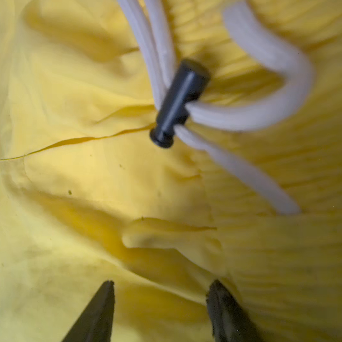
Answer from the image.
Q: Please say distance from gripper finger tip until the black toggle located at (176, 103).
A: Something like 75 millimeters.
